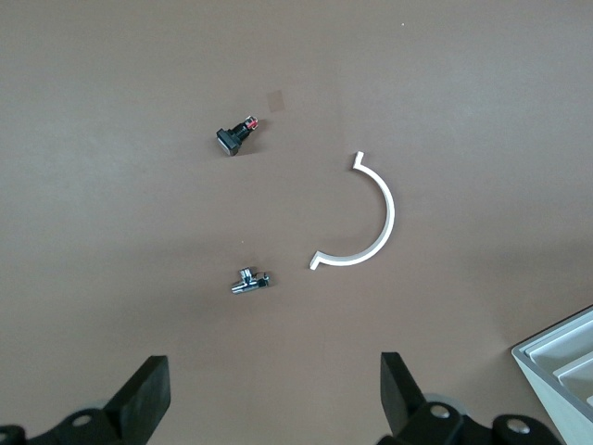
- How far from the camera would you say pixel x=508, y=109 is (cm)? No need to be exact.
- 53 cm
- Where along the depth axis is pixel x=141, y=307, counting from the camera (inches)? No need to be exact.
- 24 in
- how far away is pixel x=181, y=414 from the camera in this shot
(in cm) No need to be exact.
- 63 cm
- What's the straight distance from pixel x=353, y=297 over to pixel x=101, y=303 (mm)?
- 425 mm
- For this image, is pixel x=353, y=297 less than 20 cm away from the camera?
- no
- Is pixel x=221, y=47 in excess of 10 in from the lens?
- yes
